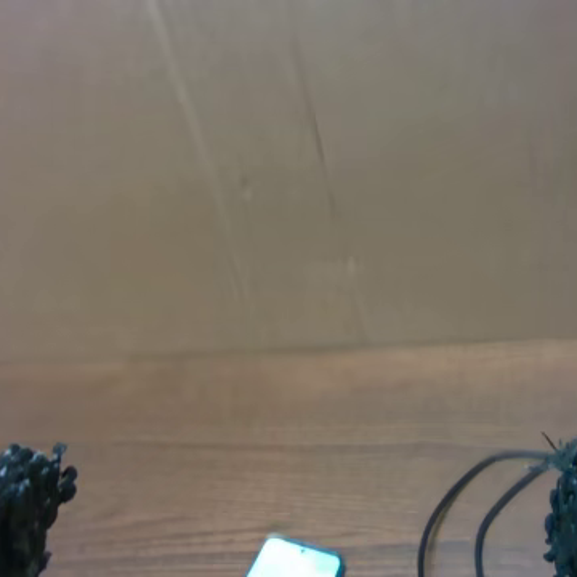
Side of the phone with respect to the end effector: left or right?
left
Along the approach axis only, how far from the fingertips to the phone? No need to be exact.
roughly 23 cm
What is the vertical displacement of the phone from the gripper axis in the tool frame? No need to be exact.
down: 31 cm
